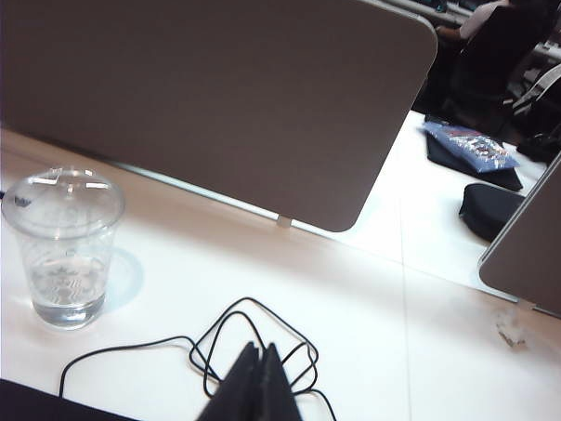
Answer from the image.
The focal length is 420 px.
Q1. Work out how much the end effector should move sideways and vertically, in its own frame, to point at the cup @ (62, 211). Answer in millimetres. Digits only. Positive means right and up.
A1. -201, -119

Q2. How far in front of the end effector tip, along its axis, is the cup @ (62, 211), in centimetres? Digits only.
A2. 23.7

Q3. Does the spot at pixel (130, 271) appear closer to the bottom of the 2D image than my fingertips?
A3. no

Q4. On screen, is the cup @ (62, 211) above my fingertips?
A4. yes

